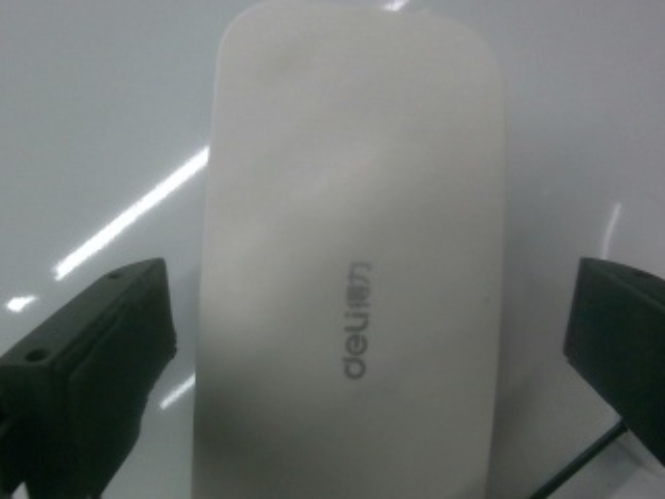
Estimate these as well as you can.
Operator: From the camera's point of view, is the spot at pixel (88, 400) or the glossy whiteboard at (38, 125) farther away?
Robot: The glossy whiteboard at (38, 125).
